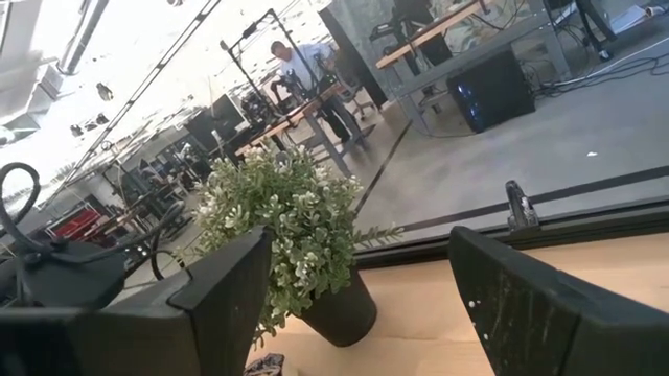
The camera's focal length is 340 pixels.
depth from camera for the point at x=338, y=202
304 millimeters
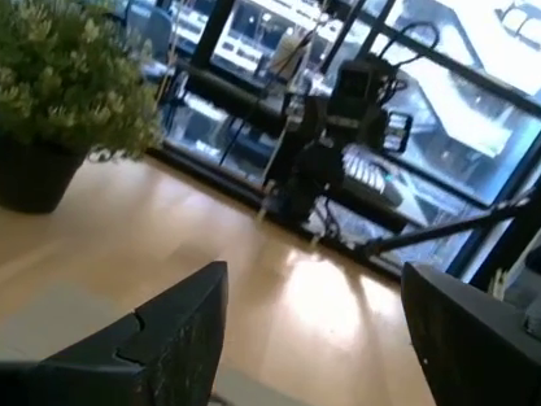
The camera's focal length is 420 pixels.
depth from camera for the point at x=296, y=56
1334 millimeters
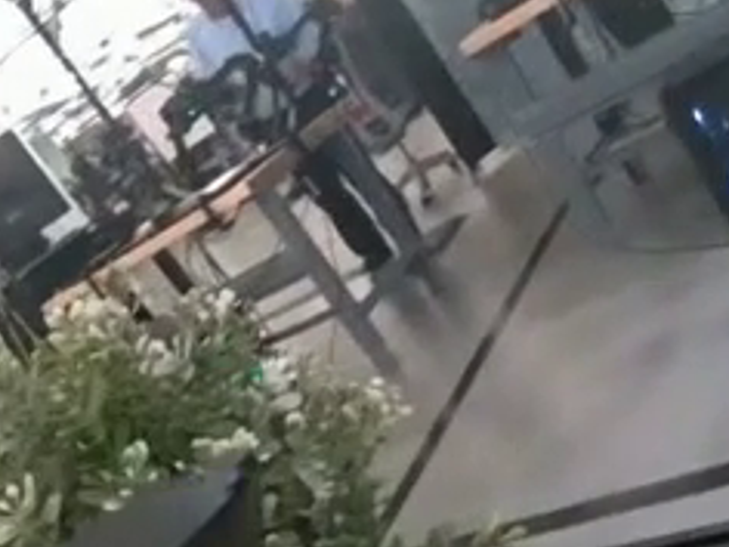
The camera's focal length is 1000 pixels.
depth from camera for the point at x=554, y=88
2409 millimeters
